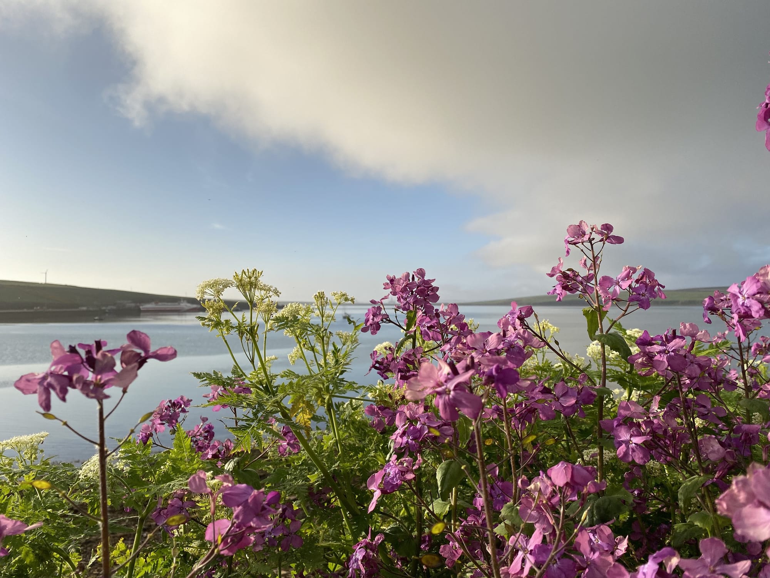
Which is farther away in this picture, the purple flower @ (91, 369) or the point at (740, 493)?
The purple flower @ (91, 369)
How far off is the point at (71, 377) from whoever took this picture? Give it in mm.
~195 millimetres
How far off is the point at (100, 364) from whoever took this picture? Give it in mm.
~197 millimetres
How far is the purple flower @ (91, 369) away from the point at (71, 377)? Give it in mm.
~7 millimetres
